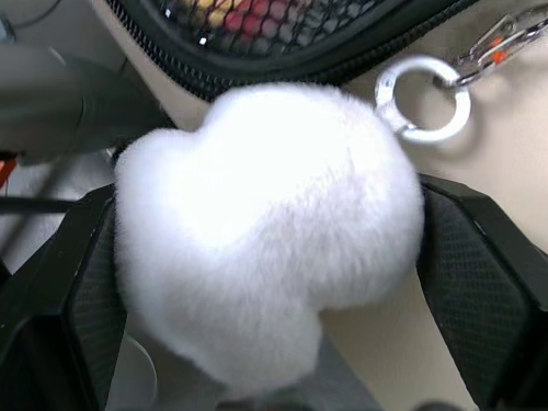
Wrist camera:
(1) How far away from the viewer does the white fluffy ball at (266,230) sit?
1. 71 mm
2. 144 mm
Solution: 1
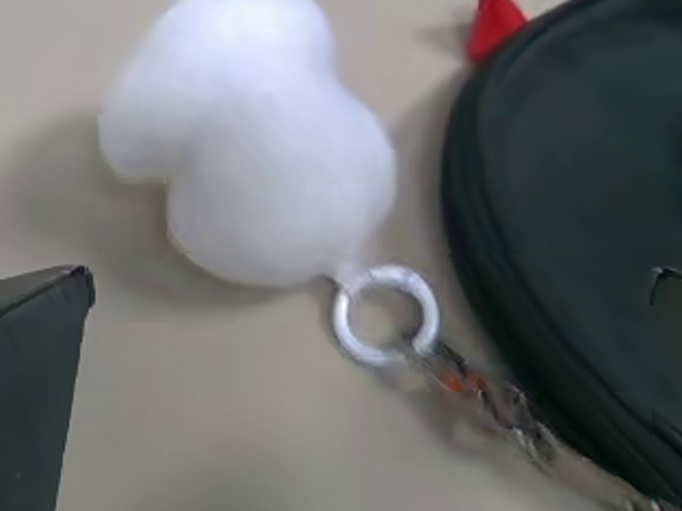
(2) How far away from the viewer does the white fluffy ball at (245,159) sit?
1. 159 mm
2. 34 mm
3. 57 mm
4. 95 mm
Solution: 1
